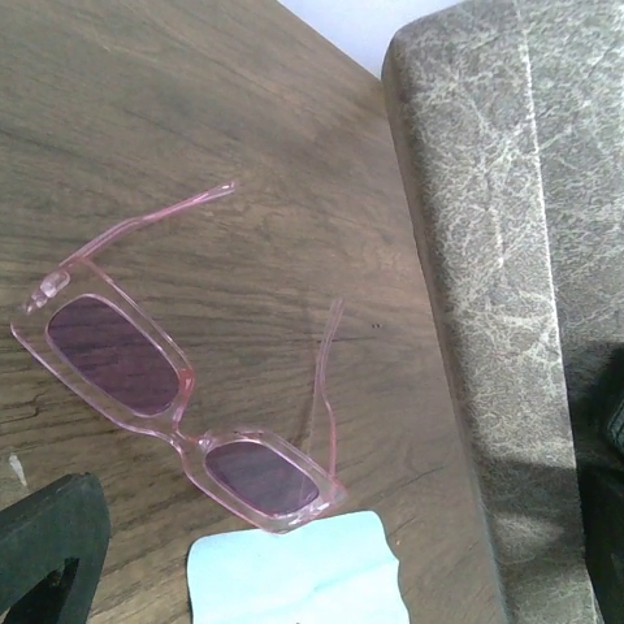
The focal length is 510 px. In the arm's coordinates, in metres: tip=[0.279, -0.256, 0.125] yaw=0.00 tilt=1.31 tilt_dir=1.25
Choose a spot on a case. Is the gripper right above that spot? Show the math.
Case: at (528, 260)
Going straight down, the gripper lands at: (43, 600)
Gap right in the picture ≈ -0.013 m (as if seen from straight overhead; perspective puts the point's pixel right of the landing spot)
Gap up in the picture ≈ 0.020 m
Picture right, in the arm's axes = (cos(yaw), sin(yaw)) = (cos(0.00), sin(0.00)) = (1.000, 0.000)
Picture up, in the arm's axes = (-sin(yaw), cos(yaw)) = (0.000, 1.000)
Move = gap right · picture right + gap up · picture up = -0.013 · (1.000, 0.000) + 0.020 · (0.000, 1.000) = (-0.013, 0.020) m
Goal = tip + move = (0.279, -0.256) + (-0.013, 0.020) = (0.266, -0.236) m
Length of the move = √((-0.013)² + 0.020²) = 0.024 m
Lined up (within 0.02 m)? 0.024 ≥ 0.02, so no
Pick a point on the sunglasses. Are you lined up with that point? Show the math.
Sunglasses: at (164, 403)
Going straight down, the gripper lands at: (43, 600)
Gap right in the picture ≈ 0.022 m
Gap up in the picture ≈ 0.079 m
Picture right, in the arm's axes = (cos(yaw), sin(yaw)) = (cos(0.00), sin(0.00)) = (1.000, 0.000)
Picture up, in the arm's axes = (-sin(yaw), cos(yaw)) = (0.000, 1.000)
Move = gap right · picture right + gap up · picture up = 0.022 · (1.000, 0.000) + 0.079 · (0.000, 1.000) = (0.022, 0.079) m
Goal = tip + move = (0.279, -0.256) + (0.022, 0.079) = (0.301, -0.177) m
Length of the move = √(0.022² + 0.079²) = 0.082 m
Lined up (within 0.02 m)? 0.082 ≥ 0.02, so no
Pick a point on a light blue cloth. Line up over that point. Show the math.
Light blue cloth: at (294, 579)
Going straight down, the gripper lands at: (43, 600)
Gap right in the picture ≈ 0.105 m
Gap up in the picture ≈ 0.026 m
Picture right, in the arm's axes = (cos(yaw), sin(yaw)) = (cos(0.00), sin(0.00)) = (1.000, 0.000)
Picture up, in the arm's axes = (-sin(yaw), cos(yaw)) = (0.000, 1.000)
Move = gap right · picture right + gap up · picture up = 0.105 · (1.000, 0.000) + 0.026 · (0.000, 1.000) = (0.105, 0.026) m
Goal = tip + move = (0.279, -0.256) + (0.105, 0.026) = (0.384, -0.230) m
Length of the move = √(0.105² + 0.026²) = 0.108 m
Already lined up (within 0.02 m)? 0.108 ≥ 0.02, so no
